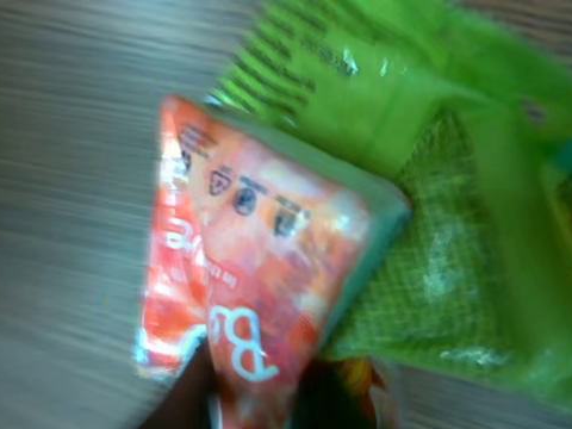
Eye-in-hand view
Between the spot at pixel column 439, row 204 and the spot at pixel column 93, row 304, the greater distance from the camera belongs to the spot at pixel column 93, row 304.
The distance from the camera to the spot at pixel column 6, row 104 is 0.157 m.
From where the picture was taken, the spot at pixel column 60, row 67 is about 0.148 m away.
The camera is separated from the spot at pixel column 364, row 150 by 0.139 m.
